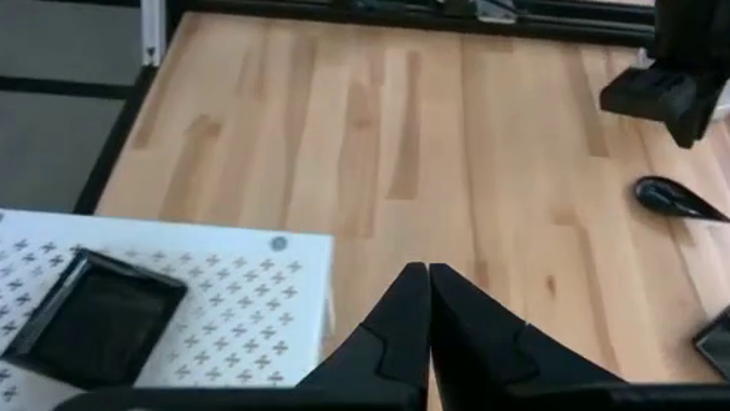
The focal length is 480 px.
Query: Looking at this photo, what's the depth of pixel column 534, row 246? Reply in plain English.
Result: I'd estimate 47.2 cm.
Query: is the camera less than 37 cm away from pixel column 297, row 374
Return a boolean.
Result: true
Query: How far do you reckon pixel column 93, row 39 is from pixel column 367, row 36? Reply in plain English.
Result: They're about 175.5 cm apart.
Query: I'd like to know which is nearer the camera: pixel column 578, row 181 or pixel column 367, row 36. Reply in plain English.
Result: Pixel column 578, row 181 is nearer the lens.
Query: Along the optical axis, what's the offset from pixel column 687, row 68 to pixel column 93, row 39? Reply in plain English.
Result: Estimated 161.6 cm.
